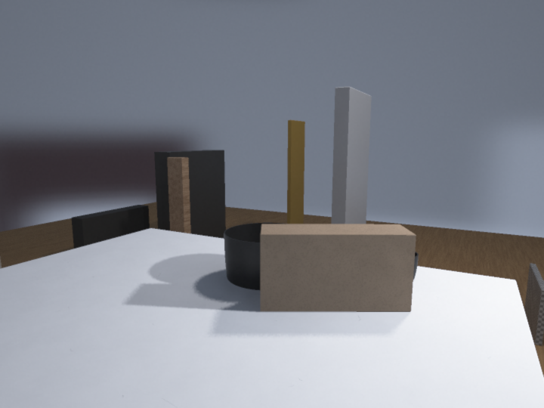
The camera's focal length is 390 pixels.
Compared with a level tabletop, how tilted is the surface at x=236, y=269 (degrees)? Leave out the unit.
87
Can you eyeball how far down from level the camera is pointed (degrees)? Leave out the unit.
9
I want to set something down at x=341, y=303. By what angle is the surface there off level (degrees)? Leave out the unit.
90
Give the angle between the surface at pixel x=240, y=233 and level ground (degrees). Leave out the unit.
90
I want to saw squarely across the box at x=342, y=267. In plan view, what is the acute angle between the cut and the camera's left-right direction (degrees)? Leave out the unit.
90
